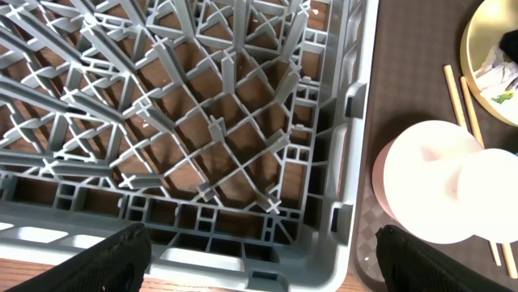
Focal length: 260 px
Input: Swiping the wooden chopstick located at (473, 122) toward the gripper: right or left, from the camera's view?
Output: left
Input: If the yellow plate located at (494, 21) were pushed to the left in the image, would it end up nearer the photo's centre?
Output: yes
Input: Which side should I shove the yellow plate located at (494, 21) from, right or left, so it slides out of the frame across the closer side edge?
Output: left
